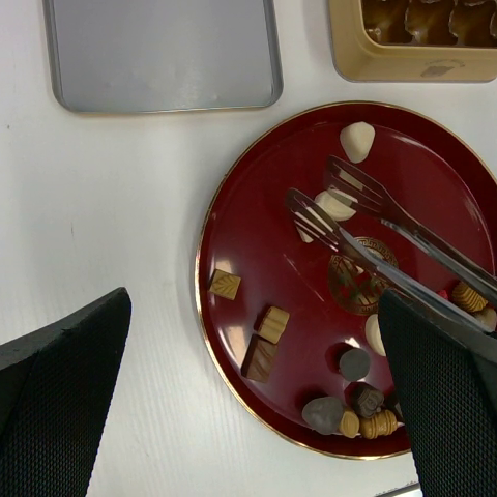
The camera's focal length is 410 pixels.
1. Say how far the tool tip is from the chocolate located at (258, 362).
a. 7.4 in
b. 16.1 in
a
2. Say how far the tool tip is from the plate located at (429, 170).
a. 20.6 in
b. 11.8 in
b
